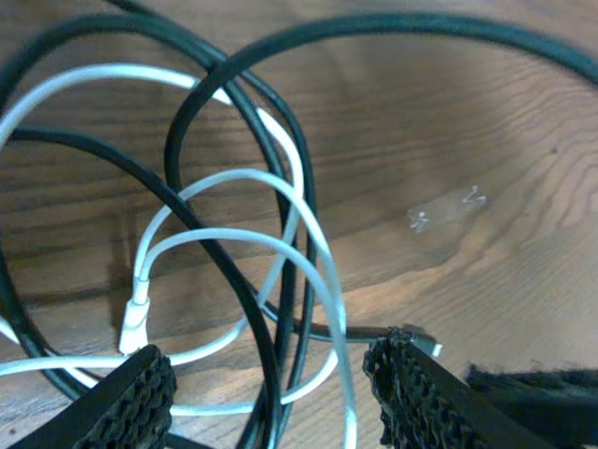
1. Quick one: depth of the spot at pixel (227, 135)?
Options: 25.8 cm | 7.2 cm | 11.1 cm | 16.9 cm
16.9 cm
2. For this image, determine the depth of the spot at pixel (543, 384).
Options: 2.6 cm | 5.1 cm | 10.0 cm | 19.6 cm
10.0 cm
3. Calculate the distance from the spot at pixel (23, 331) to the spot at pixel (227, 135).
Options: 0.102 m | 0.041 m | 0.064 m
0.102 m
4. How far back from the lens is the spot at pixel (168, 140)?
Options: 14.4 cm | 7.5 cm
14.4 cm
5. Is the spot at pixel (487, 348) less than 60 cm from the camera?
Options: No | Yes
Yes
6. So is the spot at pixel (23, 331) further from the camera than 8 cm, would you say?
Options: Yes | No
Yes
